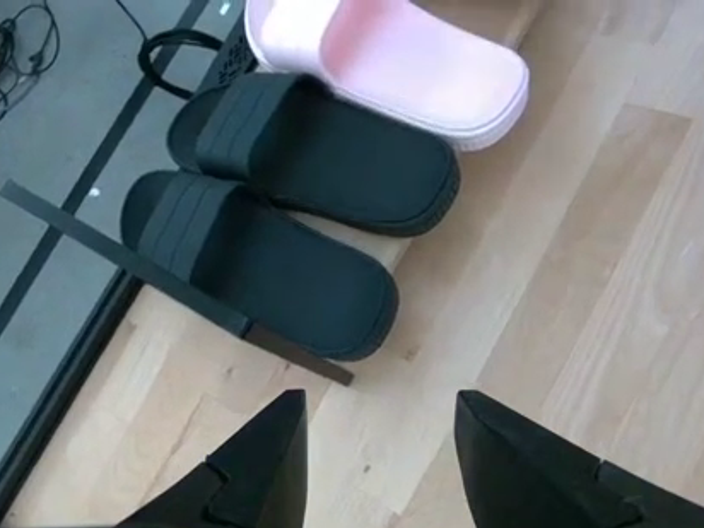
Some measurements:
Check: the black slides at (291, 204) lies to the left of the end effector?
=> yep
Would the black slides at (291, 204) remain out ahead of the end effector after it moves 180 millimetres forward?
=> yep
